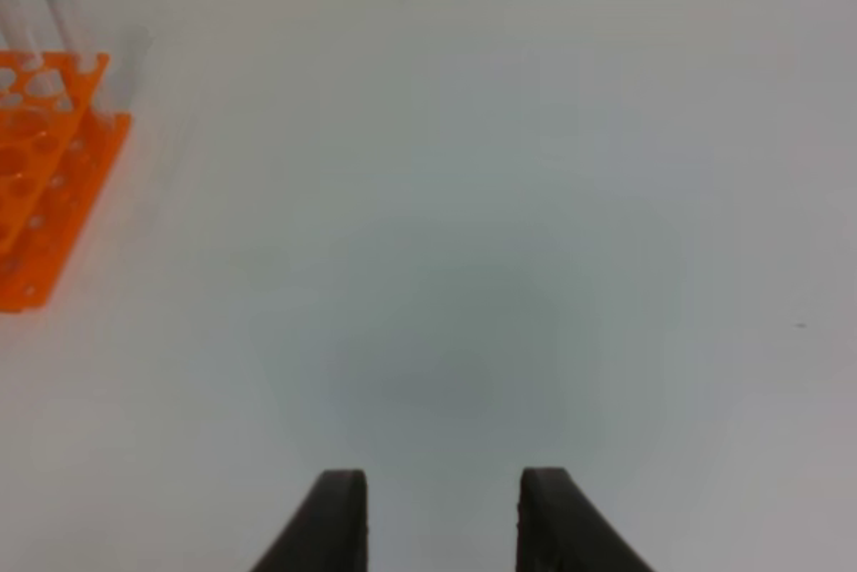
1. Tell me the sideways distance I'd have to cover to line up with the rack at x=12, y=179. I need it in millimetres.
Left 202 millimetres.
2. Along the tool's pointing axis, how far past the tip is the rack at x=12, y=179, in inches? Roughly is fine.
13 inches.
